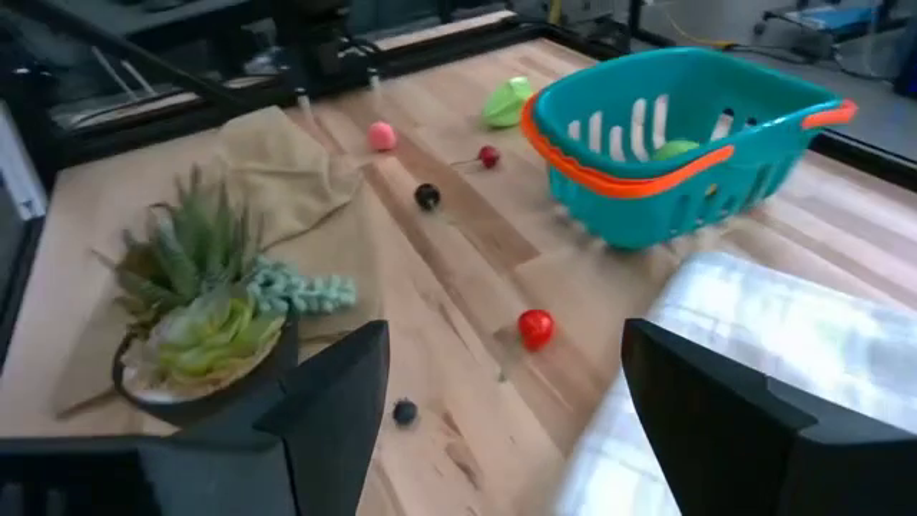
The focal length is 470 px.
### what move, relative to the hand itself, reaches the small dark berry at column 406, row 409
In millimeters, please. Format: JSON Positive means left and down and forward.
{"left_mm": 48, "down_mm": 129, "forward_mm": 136}

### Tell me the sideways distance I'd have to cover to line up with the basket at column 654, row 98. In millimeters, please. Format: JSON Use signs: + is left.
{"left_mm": -172}

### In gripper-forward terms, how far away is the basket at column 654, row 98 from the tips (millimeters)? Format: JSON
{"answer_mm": 387}

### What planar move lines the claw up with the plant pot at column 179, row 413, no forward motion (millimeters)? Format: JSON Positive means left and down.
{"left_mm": 163, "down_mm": 108}

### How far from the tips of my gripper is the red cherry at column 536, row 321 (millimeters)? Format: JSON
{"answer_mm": 205}

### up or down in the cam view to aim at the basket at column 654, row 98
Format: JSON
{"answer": "up"}

